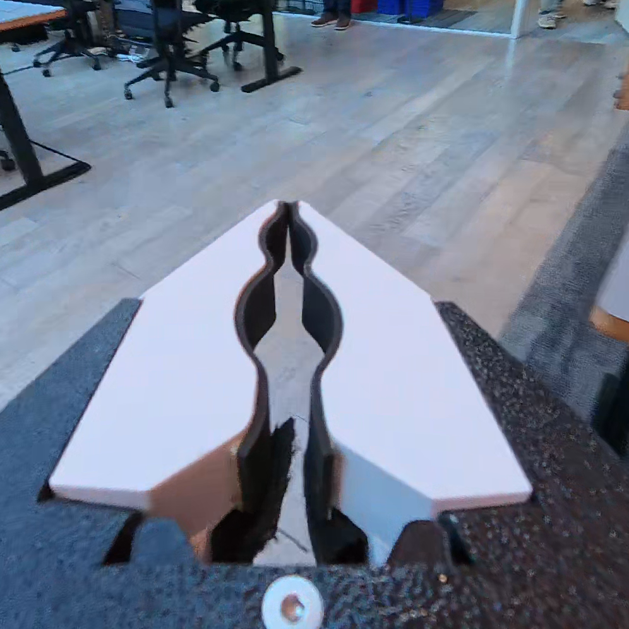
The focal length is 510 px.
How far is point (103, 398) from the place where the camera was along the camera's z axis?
7.7 centimetres

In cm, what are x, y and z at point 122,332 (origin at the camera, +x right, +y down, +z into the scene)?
(-3.4, 0.3, 8.7)

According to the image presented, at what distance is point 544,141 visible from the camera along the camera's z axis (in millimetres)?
2584

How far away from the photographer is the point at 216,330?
0.292 ft

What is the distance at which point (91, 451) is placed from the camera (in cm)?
7.0

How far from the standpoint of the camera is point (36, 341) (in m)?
1.631

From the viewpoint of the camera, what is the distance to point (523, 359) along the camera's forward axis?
5.031 feet

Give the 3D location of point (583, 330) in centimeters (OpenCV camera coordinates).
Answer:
(80.9, 3.4, 161.1)

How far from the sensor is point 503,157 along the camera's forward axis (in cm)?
247.7

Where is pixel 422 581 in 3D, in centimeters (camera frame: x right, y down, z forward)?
(1.1, 2.7, 5.6)

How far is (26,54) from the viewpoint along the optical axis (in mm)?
4367

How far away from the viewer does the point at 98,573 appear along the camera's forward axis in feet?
0.182
